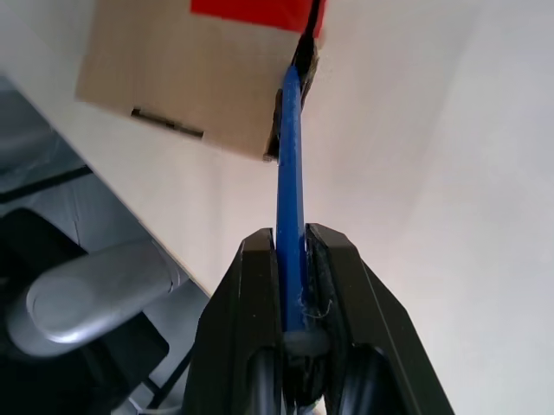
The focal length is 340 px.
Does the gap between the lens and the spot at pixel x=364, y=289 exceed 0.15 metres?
Nope.
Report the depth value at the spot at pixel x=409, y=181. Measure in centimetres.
Approx. 20.3 centimetres.
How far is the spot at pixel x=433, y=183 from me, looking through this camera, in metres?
Approx. 0.202 metres.
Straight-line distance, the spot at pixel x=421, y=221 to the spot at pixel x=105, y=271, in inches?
Approx. 13.5 inches.
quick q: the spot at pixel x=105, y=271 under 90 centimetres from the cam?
Yep.
